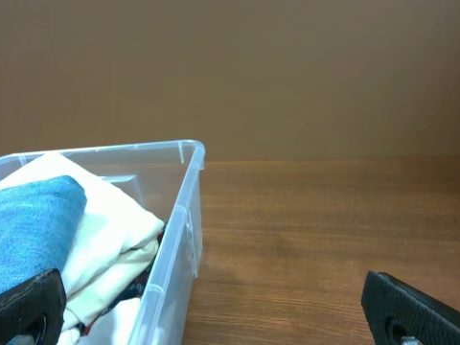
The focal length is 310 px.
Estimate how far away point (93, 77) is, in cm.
60.4
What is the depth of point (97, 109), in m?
0.637
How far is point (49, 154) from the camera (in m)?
0.369
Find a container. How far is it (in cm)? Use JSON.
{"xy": [152, 169], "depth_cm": 38.6}
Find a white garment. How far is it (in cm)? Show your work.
Position in the image: (91, 300)
Endpoints: (99, 275), (118, 293)
Size in the image = √((118 - 99)² + (293 - 275)²) = 26 px
True size ≈ 2.2 cm
Depth = focal length × true size / size in the image = 310 × 2.2 / 26 = 26.2 cm
